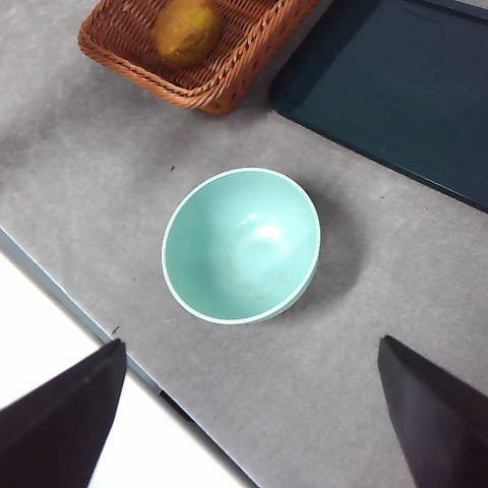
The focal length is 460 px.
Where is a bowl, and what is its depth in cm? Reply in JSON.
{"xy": [242, 236], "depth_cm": 38.6}
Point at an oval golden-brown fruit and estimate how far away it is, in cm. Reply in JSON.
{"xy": [186, 31], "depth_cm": 42.7}
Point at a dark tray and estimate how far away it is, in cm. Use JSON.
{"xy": [448, 90], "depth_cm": 37.7}
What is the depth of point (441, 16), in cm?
40.4
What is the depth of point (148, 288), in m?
0.401
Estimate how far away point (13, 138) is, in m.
0.520
